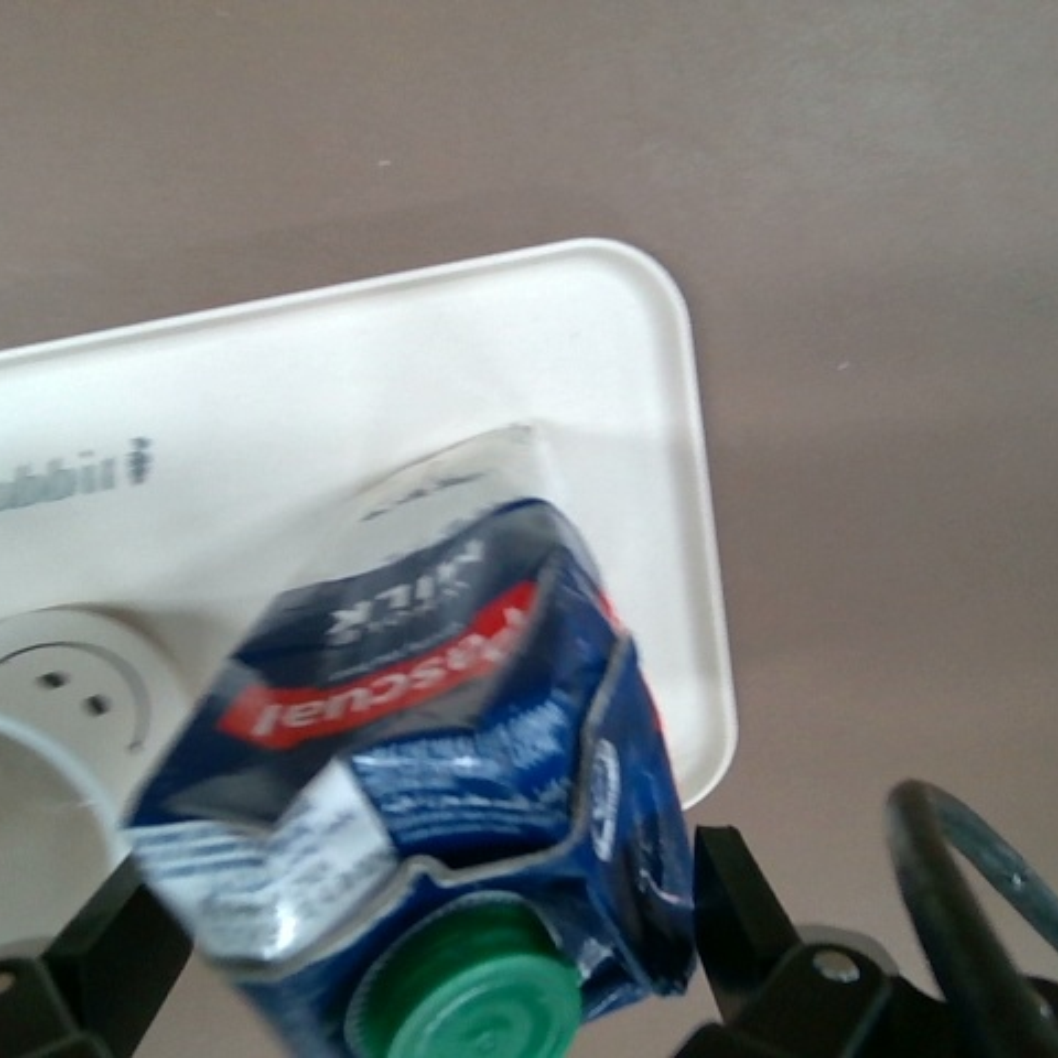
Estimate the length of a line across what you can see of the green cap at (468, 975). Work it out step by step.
True size: about 2.8 cm
Opposite edges: (366, 975), (580, 975)
Size in pixels = 580 - 366 = 214 px
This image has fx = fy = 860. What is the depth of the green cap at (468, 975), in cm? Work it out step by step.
Depth = focal length * true size / size in pixels = 860 * 2.8 / 214 = 11.3 cm
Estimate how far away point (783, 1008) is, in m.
0.10
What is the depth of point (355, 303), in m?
0.28
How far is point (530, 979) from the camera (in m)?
0.11
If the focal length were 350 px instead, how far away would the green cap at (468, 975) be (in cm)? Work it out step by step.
Depth = focal length * true size / size in pixels = 350 * 2.8 / 214 = 4.6 cm
